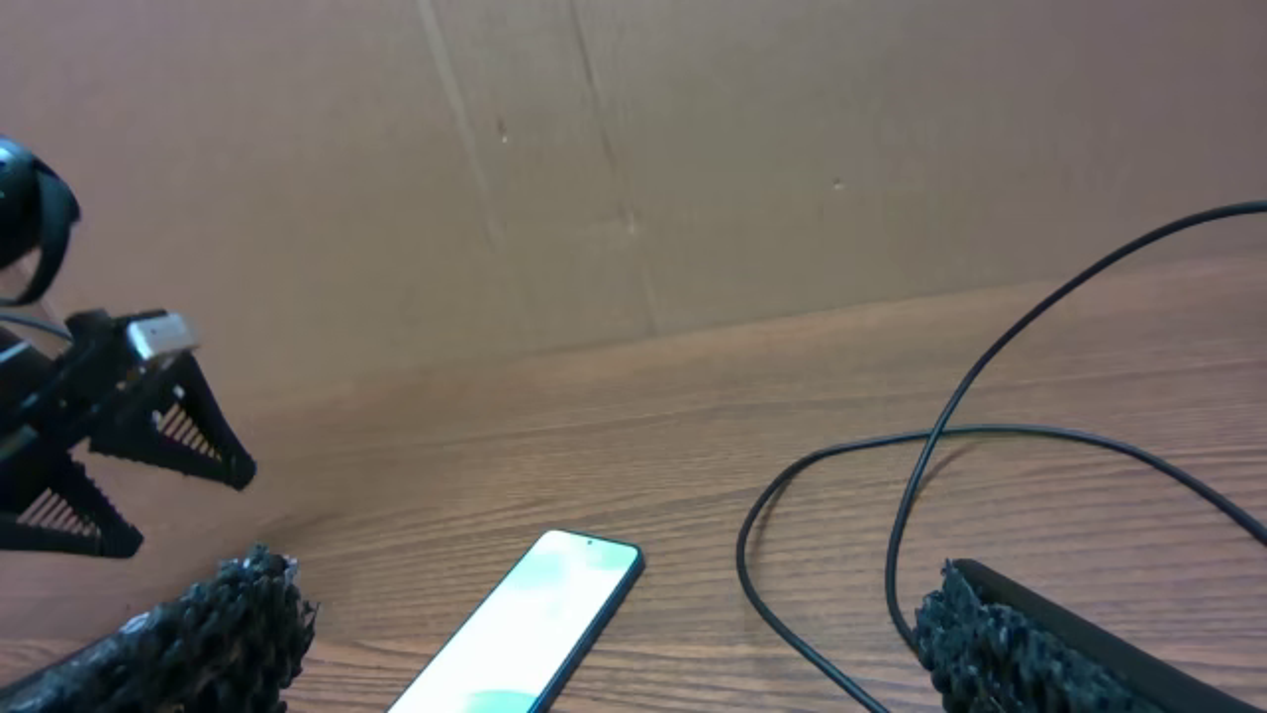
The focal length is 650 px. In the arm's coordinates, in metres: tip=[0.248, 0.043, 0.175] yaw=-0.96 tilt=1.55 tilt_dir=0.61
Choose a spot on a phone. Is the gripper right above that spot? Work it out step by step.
Phone: pixel (499, 670)
Going straight down, the gripper lands: below the picture
Error right in the picture ≈ -0.113 m
Error up in the picture ≈ 0.147 m
Picture right, in the arm's axes = (cos(yaw), sin(yaw)) = (cos(-0.96), sin(-0.96)) = (0.574, -0.819)
Picture up, in the arm's axes = (-sin(yaw), cos(yaw)) = (0.819, 0.574)
Move = error right · picture right + error up · picture up = -0.113 · (0.574, -0.819) + 0.147 · (0.819, 0.574) = (0.056, 0.177) m
New position = tip + move = (0.248, 0.043) + (0.056, 0.177) = (0.304, 0.220) m
Distance to move = √(0.056² + 0.177²) = 0.186 m
Lined up (within 0.02 m)? 0.186 ≥ 0.02, so no
